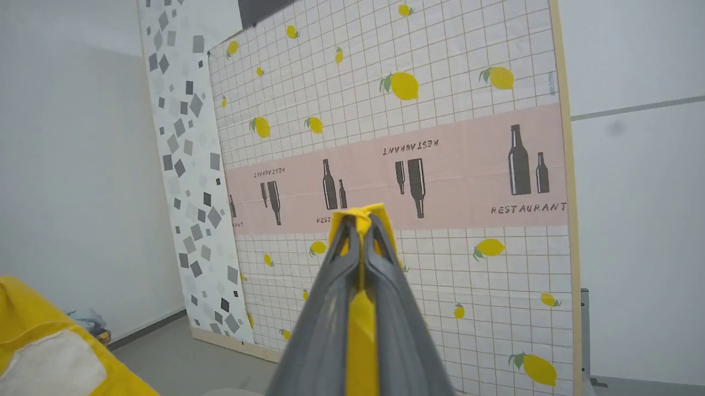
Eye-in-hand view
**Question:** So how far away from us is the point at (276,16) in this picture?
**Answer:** It's roughly 3.3 feet from the lens.

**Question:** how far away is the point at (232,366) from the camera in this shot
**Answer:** About 4.2 feet.

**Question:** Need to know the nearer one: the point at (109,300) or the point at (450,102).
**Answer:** It's the point at (450,102).

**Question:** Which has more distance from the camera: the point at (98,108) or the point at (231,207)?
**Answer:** I think the point at (98,108).

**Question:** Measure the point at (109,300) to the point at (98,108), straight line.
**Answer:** 3.7 feet

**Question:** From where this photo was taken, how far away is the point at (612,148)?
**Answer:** I'd say 2.4 feet.

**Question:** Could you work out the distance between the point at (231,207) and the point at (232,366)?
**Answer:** About 2.5 feet apart.

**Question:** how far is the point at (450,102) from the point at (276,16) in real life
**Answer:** roughly 2.4 feet

